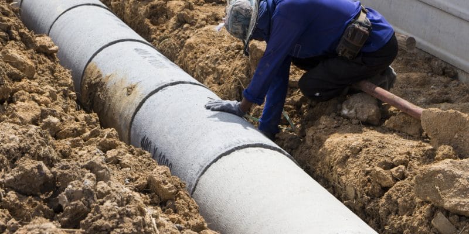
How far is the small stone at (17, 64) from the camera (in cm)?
466.8
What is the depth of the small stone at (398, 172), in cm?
387.1
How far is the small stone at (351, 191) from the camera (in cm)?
408.2
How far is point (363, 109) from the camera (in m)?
4.594
